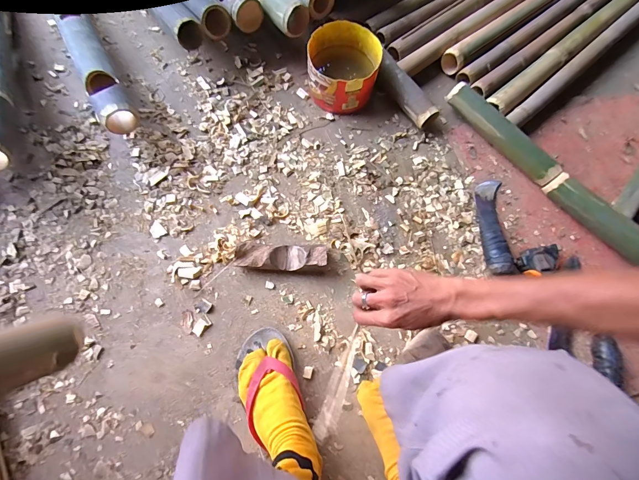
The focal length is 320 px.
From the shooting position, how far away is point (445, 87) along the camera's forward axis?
0.730 meters

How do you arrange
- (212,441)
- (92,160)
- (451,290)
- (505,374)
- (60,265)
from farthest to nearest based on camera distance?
1. (92,160)
2. (60,265)
3. (451,290)
4. (212,441)
5. (505,374)

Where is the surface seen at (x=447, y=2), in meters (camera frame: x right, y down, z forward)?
(0.301, -0.559, 0.752)

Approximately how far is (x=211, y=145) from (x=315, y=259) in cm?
32.2

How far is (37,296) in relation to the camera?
21.11 inches

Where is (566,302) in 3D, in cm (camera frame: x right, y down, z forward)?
(22.6, 5.7, 29.2)

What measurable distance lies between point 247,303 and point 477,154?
0.560m

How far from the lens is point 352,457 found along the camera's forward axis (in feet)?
1.644

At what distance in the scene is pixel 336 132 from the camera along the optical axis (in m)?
0.683

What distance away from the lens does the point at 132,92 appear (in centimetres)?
66.8

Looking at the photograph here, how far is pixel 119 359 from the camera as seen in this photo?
521 mm

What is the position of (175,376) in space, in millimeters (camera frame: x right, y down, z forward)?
(-235, 222, 521)

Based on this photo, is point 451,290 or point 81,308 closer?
point 451,290

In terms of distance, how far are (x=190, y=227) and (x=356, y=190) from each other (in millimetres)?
327

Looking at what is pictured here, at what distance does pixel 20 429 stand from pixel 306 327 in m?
0.455

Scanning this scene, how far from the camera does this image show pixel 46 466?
47.0cm

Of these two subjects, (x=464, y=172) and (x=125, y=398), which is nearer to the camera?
(x=125, y=398)

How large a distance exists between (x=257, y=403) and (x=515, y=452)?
0.411 meters

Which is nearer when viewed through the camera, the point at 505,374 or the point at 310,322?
the point at 505,374

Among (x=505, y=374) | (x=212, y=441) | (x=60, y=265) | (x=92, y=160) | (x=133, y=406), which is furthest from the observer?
(x=92, y=160)

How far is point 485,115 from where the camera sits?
643 mm

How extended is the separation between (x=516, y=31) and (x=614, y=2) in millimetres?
338

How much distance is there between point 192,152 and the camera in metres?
0.637
